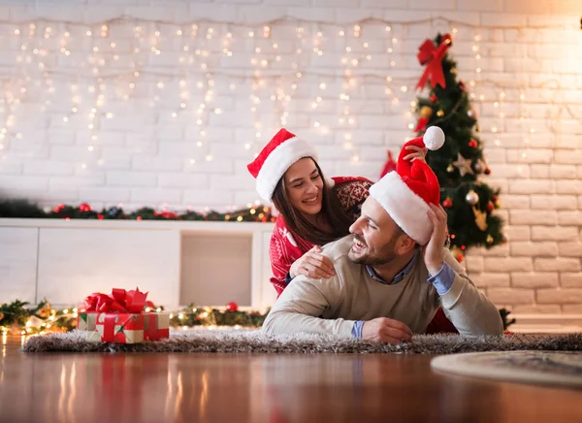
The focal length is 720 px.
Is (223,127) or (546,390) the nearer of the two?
(546,390)

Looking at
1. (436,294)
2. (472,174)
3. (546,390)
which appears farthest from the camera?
(472,174)

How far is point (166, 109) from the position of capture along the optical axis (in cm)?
488

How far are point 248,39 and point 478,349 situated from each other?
3.68m

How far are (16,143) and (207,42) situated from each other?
1.45 meters

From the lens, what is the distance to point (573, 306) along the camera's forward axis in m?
4.96

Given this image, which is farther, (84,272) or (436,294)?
(84,272)

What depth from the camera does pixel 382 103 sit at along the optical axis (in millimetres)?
4980

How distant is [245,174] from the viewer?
488 centimetres

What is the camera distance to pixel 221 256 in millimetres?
4746

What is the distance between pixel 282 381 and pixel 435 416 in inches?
14.9

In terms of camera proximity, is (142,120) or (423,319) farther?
(142,120)

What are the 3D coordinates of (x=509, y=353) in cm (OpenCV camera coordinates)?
(40, 26, 132)

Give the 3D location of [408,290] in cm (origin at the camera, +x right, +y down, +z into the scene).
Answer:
(34, 23, 206)

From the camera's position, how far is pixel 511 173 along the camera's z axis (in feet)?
16.4

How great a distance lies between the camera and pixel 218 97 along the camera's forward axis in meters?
4.92

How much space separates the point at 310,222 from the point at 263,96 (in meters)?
2.57

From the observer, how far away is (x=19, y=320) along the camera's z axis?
145 inches

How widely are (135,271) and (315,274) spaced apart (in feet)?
8.41

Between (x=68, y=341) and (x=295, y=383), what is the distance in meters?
0.90

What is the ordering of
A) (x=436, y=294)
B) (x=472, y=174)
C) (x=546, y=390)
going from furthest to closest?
(x=472, y=174)
(x=436, y=294)
(x=546, y=390)

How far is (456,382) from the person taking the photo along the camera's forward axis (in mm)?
1040

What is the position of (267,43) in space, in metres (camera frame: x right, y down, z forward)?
(-0.17, -1.17, 4.97)
